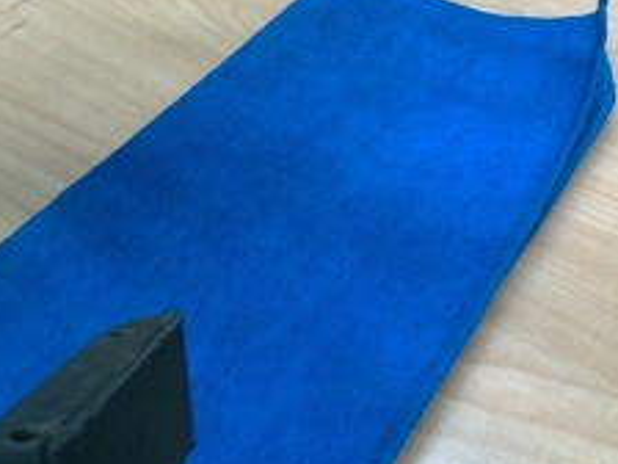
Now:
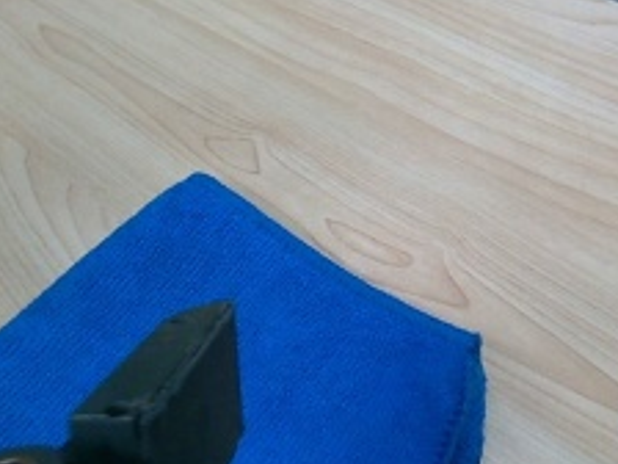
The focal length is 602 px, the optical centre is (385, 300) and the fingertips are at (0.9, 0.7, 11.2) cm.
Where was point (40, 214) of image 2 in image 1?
[213, 23]
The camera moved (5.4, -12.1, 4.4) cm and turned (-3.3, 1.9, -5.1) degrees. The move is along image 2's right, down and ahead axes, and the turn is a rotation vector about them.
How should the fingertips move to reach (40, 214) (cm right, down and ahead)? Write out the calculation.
In image 1: (213, 23)
Lens distortion: small
With the camera's turn undone = (213, 23) rotated by (3.3, -1.9, 5.1) degrees = (214, -39)
Disparity in y = -39 - 214 = -253 px
Pixels from centre = -39 - 300 = -339 px
Depth = (focal length * move down - pixels from centre * move ahead) / disparity = (602 * (-12.1) - (-339) * 4.4) / (-253) = (-7284.2 - (-1491.6)) / (-253) = -5792.6 / (-253) = 22.9 cm
Right of the camera = (x - centre x) * depth / focal length = (40 - 385) * 22.9 / 602 = -13.1 cm
Down from the camera = (y - centre y) * depth / focal length = (214 - 300) * 22.9 / 602 = -3.3 cm
Offset = (right, down, depth) - fingertips = (-13.1, -3.3, 22.9) - (0.9, 0.7, 11.2) = (-14.0, -4.0, 11.7) cm
If I closed now, would that point be between the fingertips? no
